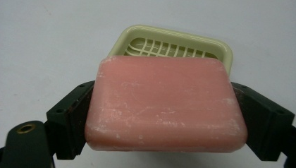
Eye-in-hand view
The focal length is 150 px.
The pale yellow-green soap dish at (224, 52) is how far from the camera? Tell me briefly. 5.9 inches.
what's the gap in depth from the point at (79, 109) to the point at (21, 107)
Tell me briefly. Something like 4.5 inches.
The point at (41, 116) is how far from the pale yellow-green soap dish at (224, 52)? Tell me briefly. Around 8.3 inches, point to point.
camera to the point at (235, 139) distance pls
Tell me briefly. 2.5 inches.
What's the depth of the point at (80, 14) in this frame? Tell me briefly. It's about 10.0 inches away.
